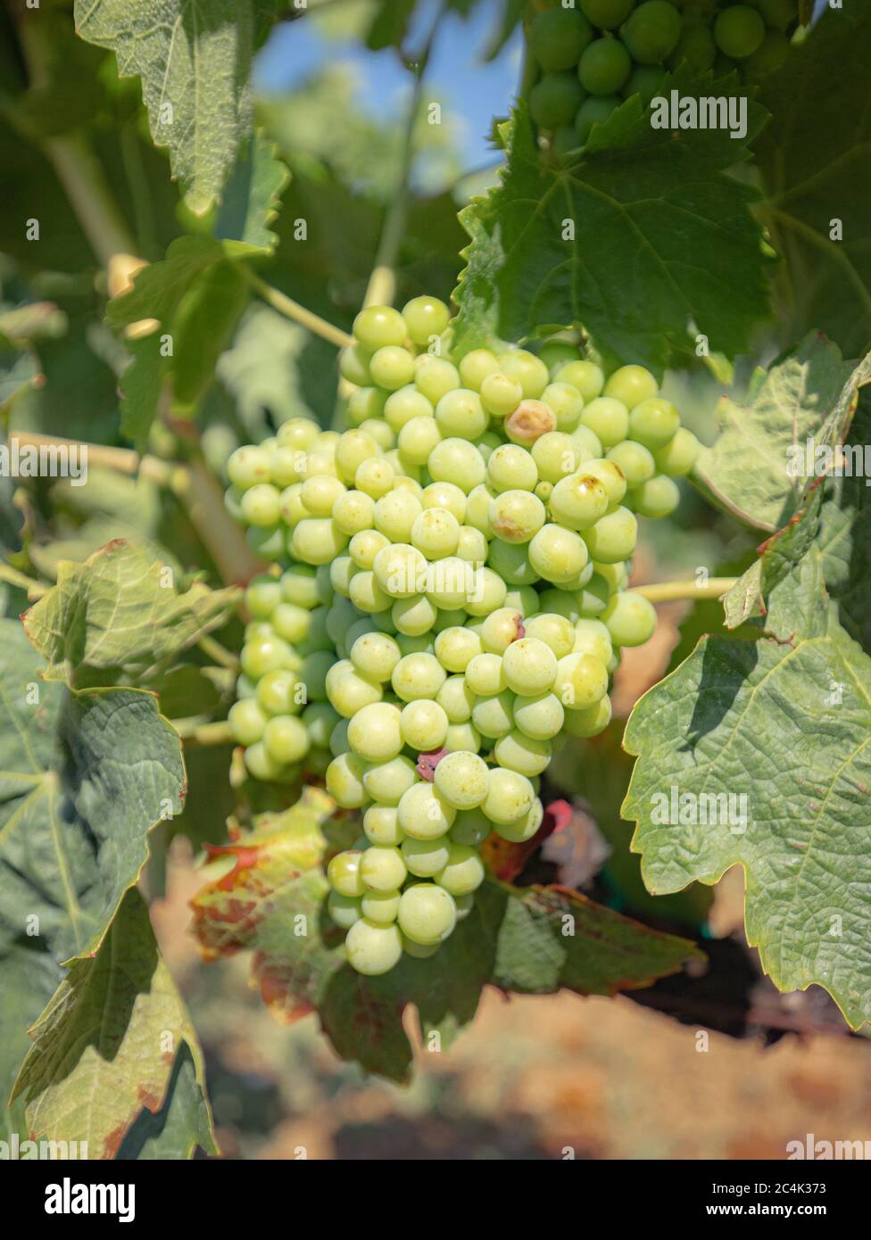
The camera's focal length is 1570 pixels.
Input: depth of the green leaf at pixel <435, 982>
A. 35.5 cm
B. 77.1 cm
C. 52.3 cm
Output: A
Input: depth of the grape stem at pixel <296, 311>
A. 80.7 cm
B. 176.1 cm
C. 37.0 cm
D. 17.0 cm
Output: C
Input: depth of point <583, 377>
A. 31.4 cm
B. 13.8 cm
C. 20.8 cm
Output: A
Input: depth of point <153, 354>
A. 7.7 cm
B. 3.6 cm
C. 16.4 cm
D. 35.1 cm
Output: D
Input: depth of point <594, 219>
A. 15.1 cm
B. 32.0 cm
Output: B
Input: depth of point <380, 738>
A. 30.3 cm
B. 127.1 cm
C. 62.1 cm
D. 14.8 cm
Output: A
